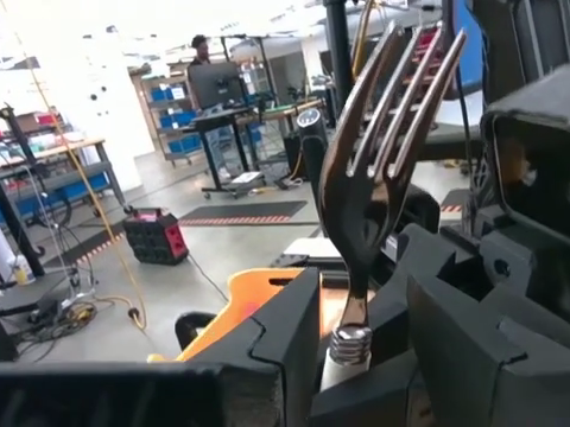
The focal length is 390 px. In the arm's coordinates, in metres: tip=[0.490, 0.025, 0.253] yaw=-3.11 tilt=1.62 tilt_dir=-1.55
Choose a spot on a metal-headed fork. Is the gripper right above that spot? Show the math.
Metal-headed fork: at (358, 220)
Where the gripper would land: (365, 283)
Gap right in the picture: about 0.001 m
Gap up in the picture: about -0.001 m
Picture right, in the arm's axes = (cos(yaw), sin(yaw)) = (cos(-3.11), sin(-3.11)) = (-1.000, -0.032)
Picture up, in the arm's axes = (-sin(yaw), cos(yaw)) = (0.032, -1.000)
Move = gap right * picture right + gap up * picture up = 0.001 * (-1.000, -0.032) + (-0.001) * (0.032, -1.000) = (-0.001, 0.001) m
Target = tip + move = (0.490, 0.025) + (-0.001, 0.001) = (0.489, 0.026) m
Distance to move = sqrt((-0.001)^2 + 0.001^2) = 0.001 m
Lined up (within 0.02 m)? 0.001 < 0.02, so yes
